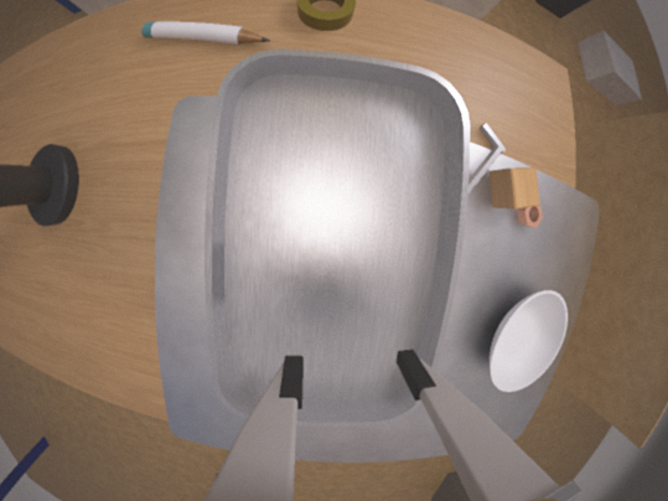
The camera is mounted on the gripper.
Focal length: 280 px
Estimate the vertical offset, in the gripper's frame, from the end-effector axis to the nut. Answer in a sentence.
=> Moving 7.7 centimeters up aligns it.
Going by the picture from the wrist, should the gripper shift up or shift down to point at the marker? Answer in a sentence.
=> Go up.
Determine the displacement, expressed in the gripper frame, that brings the fingertips to the block. Answer in a sentence.
=> The block is 15.3 centimeters to the right, 10.0 centimeters up and 6.9 centimeters forward.
What planar move lines the claw up with the bowl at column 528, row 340, no forward motion? Answer in a sentence.
=> Move the gripper 23.9 centimeters to the right and 7.0 centimeters down.
Gripper-frame vertical error to the tray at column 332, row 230? Tell me briefly.
=> Just 5.7 centimeters up.
In a straight line, how far is the hex key from the fingertips? Tell me briefly.
=> My estimate: 21.6 centimeters.
